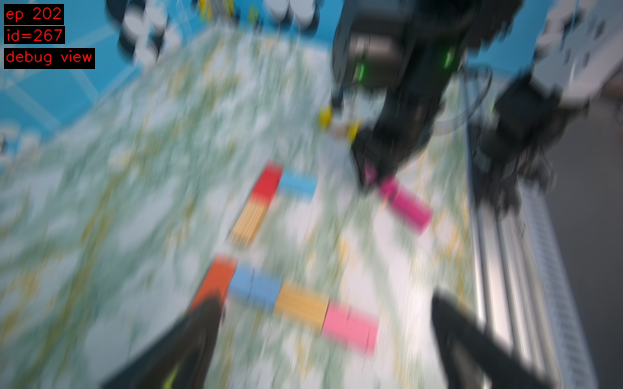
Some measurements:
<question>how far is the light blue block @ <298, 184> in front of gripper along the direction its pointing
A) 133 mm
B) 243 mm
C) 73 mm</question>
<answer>B) 243 mm</answer>
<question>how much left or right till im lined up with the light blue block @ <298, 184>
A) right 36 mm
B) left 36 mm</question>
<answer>B) left 36 mm</answer>
